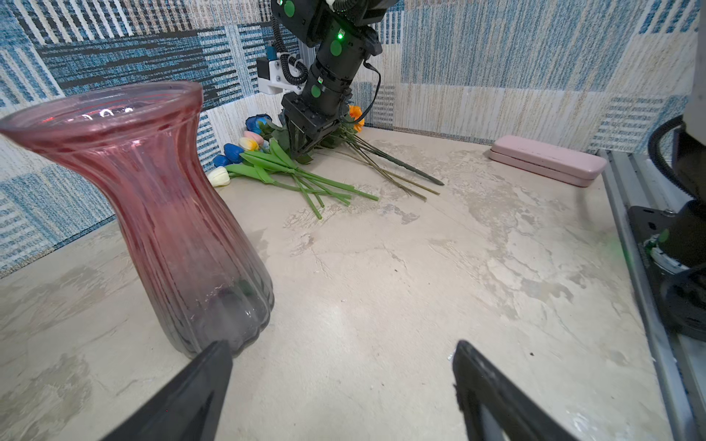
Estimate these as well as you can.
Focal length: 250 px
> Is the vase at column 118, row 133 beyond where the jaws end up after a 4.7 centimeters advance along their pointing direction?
Yes.
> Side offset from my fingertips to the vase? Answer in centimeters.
Left by 10.8 centimeters.
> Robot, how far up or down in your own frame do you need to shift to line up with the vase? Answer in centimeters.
Up by 6.6 centimeters.
